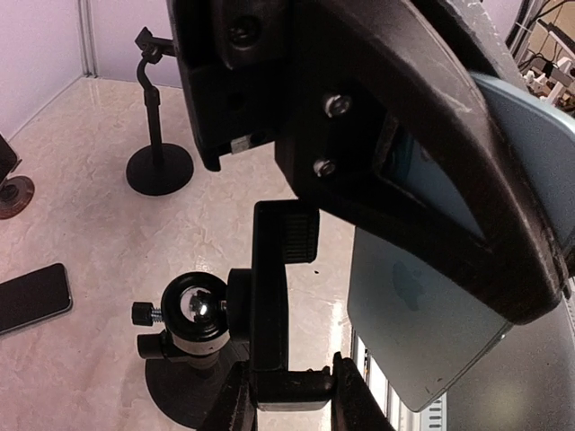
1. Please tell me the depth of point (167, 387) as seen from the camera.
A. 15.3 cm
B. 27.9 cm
B.
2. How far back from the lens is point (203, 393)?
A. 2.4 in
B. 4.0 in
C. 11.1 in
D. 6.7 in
C.
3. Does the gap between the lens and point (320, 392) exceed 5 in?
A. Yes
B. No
B.
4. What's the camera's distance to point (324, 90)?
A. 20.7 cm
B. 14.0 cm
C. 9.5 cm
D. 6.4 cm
D.
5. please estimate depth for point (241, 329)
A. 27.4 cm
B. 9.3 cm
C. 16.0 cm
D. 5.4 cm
B.
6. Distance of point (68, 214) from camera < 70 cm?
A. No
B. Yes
B.
